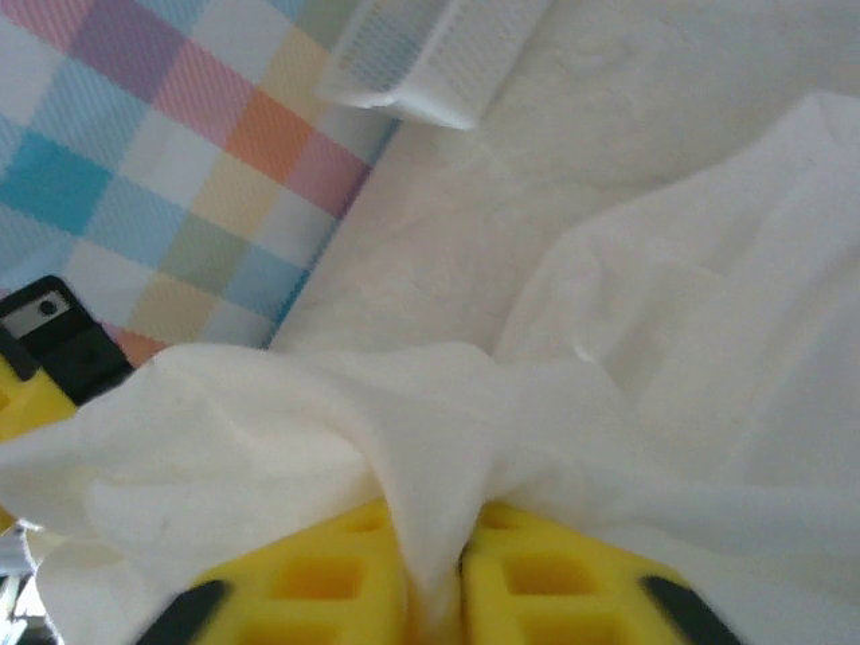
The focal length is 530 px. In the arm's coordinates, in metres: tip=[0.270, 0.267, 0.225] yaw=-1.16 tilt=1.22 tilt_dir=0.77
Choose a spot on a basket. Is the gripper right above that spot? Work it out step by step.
Basket: at (427, 61)
Going straight down, the gripper lands at: (432, 523)
Offset right in the image ≈ -0.096 m
Offset up in the image ≈ 0.419 m
Image right, in the arm's axes = (cos(yaw), sin(yaw)) = (cos(-1.16), sin(-1.16)) = (0.399, -0.917)
Image up, in the arm's axes = (-sin(yaw), cos(yaw)) = (0.917, 0.399)
Move = offset right · image right + offset up · image up = -0.096 · (0.399, -0.917) + 0.419 · (0.917, 0.399) = (0.346, 0.255) m
Goal = tip + move = (0.270, 0.267) + (0.346, 0.255) = (0.616, 0.522) m
Distance to move = √(0.346² + 0.255²) = 0.430 m
Lined up (within 0.02 m)? 0.430 ≥ 0.02, so no
